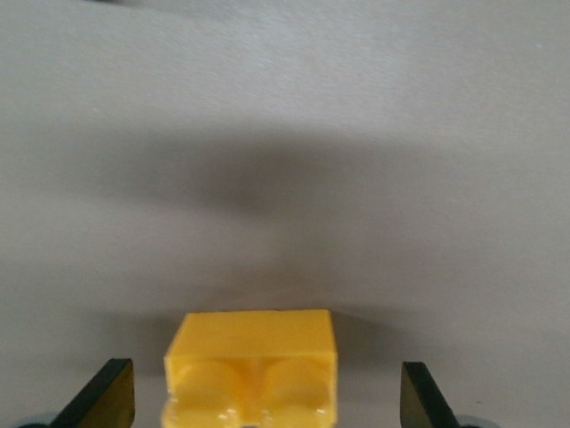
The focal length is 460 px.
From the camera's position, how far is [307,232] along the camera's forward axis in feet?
0.629

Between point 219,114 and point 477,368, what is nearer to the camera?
point 219,114

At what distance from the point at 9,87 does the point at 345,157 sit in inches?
5.08

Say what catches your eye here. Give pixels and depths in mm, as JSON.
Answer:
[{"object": "yellow block", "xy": [253, 379], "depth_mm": 180}]

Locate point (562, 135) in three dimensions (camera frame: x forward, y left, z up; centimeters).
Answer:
(17.8, -11.2, 3.2)

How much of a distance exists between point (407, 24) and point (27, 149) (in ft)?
0.501

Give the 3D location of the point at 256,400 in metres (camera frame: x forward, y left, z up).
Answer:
(0.180, 0.011, -0.073)

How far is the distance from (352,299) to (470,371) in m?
0.068

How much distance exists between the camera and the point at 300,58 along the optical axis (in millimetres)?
169

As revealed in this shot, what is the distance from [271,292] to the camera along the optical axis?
201 millimetres

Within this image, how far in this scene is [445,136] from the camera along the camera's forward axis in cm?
17.8

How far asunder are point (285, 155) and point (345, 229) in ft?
0.131

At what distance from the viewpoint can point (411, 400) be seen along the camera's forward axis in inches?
5.26

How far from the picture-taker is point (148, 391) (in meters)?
0.215

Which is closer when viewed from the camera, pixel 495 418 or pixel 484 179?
pixel 484 179

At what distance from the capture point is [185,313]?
0.667ft

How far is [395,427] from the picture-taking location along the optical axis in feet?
0.732

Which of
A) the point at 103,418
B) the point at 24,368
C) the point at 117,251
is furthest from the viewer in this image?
the point at 24,368
